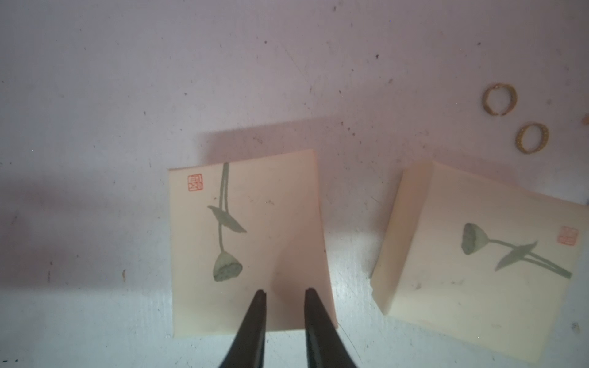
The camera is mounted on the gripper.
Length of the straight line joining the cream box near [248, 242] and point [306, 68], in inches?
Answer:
4.8
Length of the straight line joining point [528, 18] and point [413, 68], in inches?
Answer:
3.2
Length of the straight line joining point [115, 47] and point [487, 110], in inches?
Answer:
11.1
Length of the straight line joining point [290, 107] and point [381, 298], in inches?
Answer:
5.3
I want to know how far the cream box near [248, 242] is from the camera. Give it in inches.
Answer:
4.5
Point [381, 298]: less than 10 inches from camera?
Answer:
Yes
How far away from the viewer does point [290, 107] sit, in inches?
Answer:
6.1
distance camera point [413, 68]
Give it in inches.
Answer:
5.8
